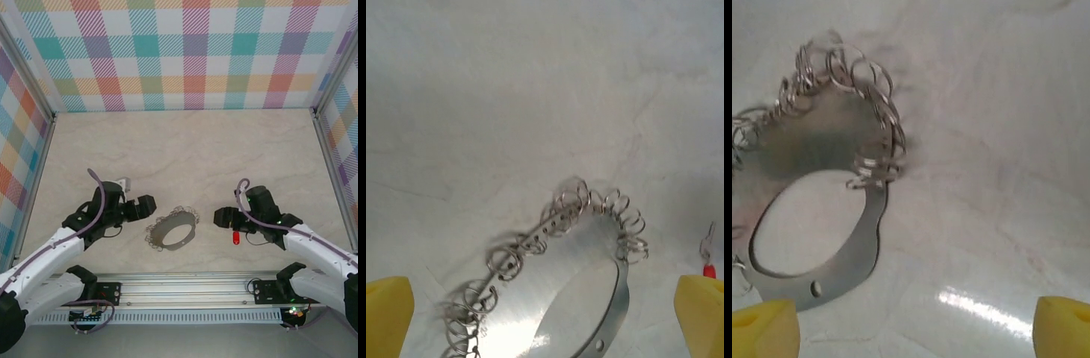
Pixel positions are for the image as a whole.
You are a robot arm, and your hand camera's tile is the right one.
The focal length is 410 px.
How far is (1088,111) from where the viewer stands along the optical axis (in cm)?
13.5

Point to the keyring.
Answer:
[810, 136]

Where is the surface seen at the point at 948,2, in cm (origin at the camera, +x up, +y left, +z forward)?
(7.3, -1.6, 16.8)

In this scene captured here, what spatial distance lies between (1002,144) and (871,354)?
121 mm

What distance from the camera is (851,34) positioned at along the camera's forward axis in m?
0.205

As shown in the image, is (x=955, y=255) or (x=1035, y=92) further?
(x=955, y=255)

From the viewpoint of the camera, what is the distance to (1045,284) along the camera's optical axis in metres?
0.146

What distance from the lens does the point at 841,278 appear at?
0.213 metres

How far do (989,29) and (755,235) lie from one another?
196mm

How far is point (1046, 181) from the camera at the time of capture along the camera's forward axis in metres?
0.144

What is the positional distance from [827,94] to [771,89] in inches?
2.21

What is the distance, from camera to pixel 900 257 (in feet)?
0.616

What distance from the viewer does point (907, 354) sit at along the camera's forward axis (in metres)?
0.186

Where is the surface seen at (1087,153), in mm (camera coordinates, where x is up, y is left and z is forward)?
(8, -58, 135)

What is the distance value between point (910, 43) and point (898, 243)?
9.1 cm

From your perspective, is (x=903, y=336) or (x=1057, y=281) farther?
(x=903, y=336)

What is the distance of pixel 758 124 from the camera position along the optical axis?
0.261 meters

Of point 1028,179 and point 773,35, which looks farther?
point 773,35
